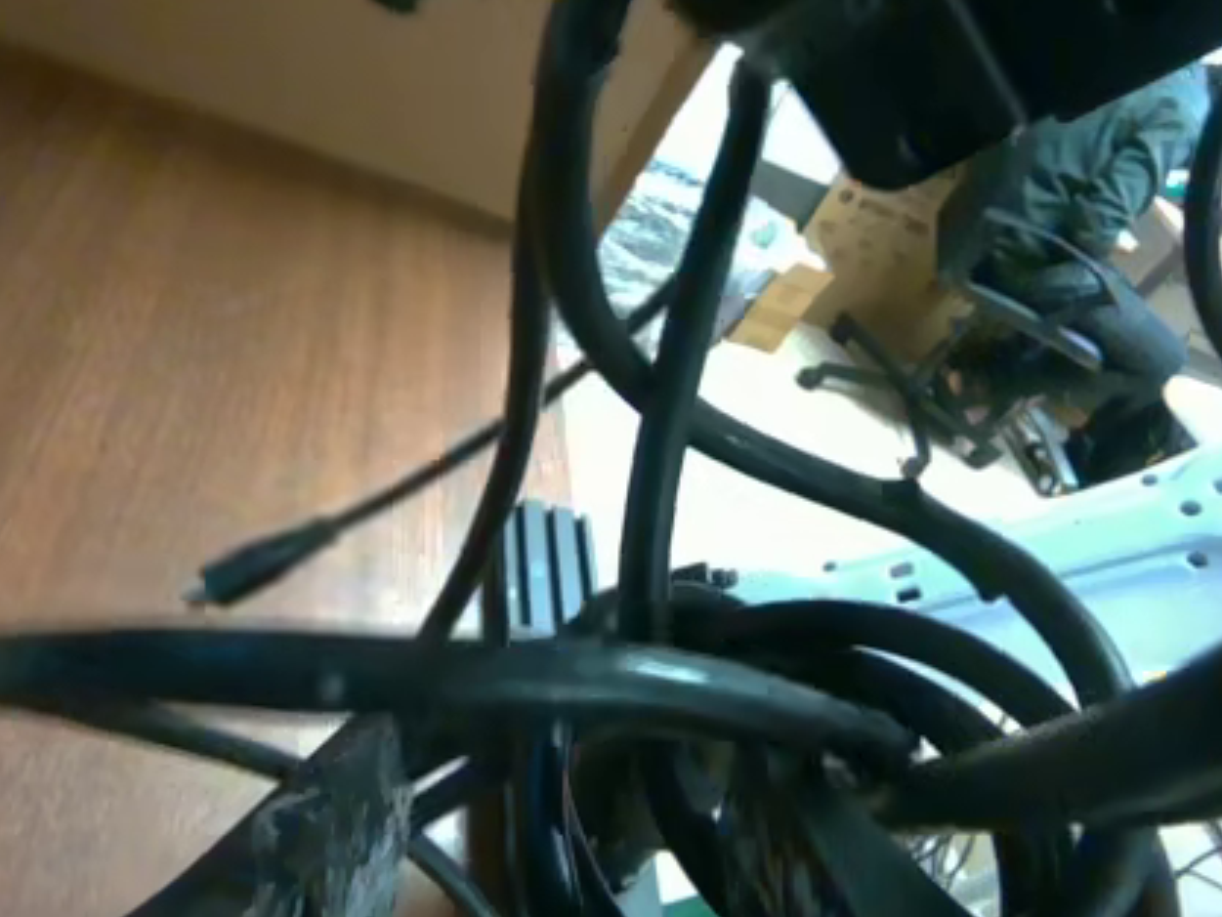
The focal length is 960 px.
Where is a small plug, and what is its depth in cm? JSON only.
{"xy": [259, 561], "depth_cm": 48.9}
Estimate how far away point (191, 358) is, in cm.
56.6
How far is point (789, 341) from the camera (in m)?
2.907
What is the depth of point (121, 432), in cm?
50.7
